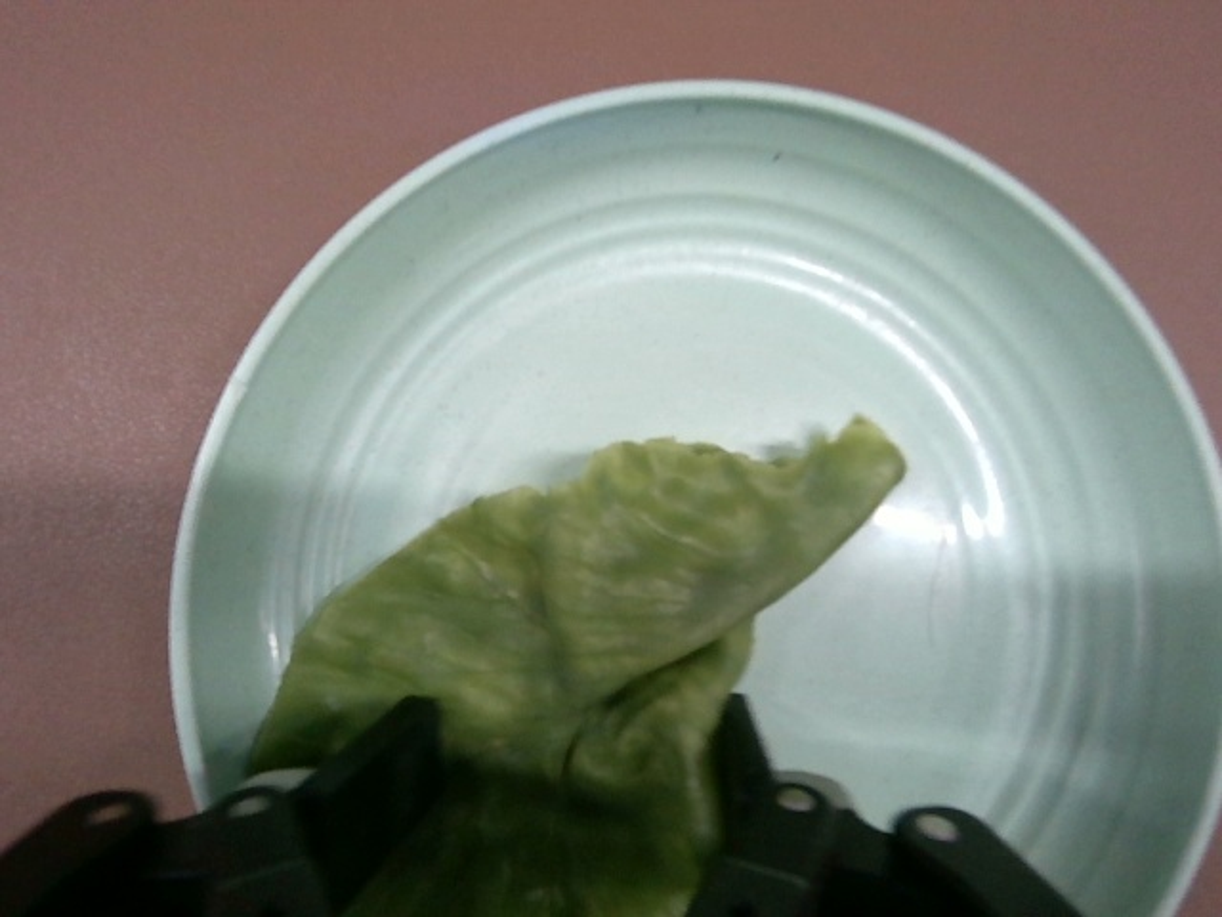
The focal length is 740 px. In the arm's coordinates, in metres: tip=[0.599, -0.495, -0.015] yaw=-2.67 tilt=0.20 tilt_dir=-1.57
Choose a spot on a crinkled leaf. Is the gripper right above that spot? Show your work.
Crinkled leaf: at (594, 612)
Going straight down, the gripper lands at: (570, 746)
Error right in the picture ≈ 0.004 m
Error up in the picture ≈ 0.033 m
Picture right, in the arm's axes = (cos(yaw), sin(yaw)) = (cos(-2.67), sin(-2.67)) = (-0.891, -0.454)
Picture up, in the arm's axes = (-sin(yaw), cos(yaw)) = (0.454, -0.891)
Move = error right × picture right + error up × picture up = 0.004 × (-0.891, -0.454) + 0.033 × (0.454, -0.891) = (0.011, -0.031) m
Goal = tip + move = (0.599, -0.495) + (0.011, -0.031) = (0.610, -0.526) m
Length of the move = √(0.011² + (-0.031)²) = 0.033 m
Lined up (within 0.02 m)? 0.033 ≥ 0.02, so no
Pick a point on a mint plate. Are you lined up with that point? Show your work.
Mint plate: at (993, 287)
Going straight down, the gripper lands at: (570, 746)
Error right in the picture ≈ 0.097 m
Error up in the picture ≈ 0.101 m
Picture right, in the arm's axes = (cos(yaw), sin(yaw)) = (cos(-2.67), sin(-2.67)) = (-0.891, -0.454)
Picture up, in the arm's axes = (-sin(yaw), cos(yaw)) = (0.454, -0.891)
Move = error right × picture right + error up × picture up = 0.097 × (-0.891, -0.454) + 0.101 × (0.454, -0.891) = (-0.041, -0.134) m
Goal = tip + move = (0.599, -0.495) + (-0.041, -0.134) = (0.558, -0.629) m
Length of the move = √((-0.041)² + (-0.134)²) = 0.140 m
Lined up (within 0.02 m)? 0.140 ≥ 0.02, so no
